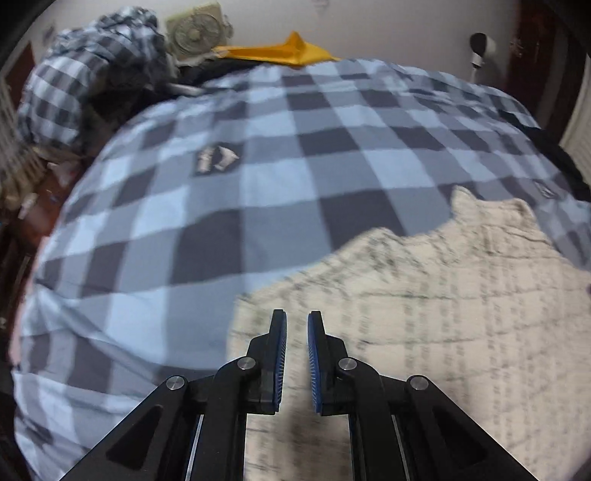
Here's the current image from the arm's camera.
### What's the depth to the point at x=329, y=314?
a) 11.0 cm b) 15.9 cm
b)

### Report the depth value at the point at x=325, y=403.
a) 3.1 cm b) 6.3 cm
b)

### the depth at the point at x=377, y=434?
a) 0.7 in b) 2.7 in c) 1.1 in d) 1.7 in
d)

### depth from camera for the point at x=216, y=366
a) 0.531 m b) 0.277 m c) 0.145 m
c)

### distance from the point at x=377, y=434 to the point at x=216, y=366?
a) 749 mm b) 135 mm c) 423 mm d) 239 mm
b)

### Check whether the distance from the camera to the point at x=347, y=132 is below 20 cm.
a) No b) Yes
a)

